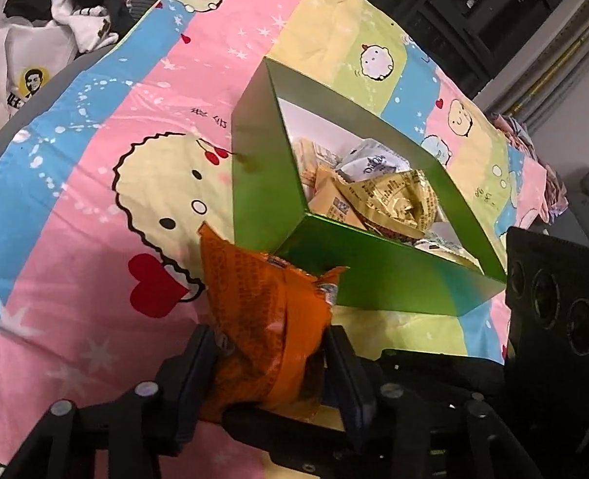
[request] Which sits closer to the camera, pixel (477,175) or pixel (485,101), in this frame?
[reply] pixel (477,175)
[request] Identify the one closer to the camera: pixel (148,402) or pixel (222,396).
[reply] pixel (148,402)
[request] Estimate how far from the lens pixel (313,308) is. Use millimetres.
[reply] 110 mm
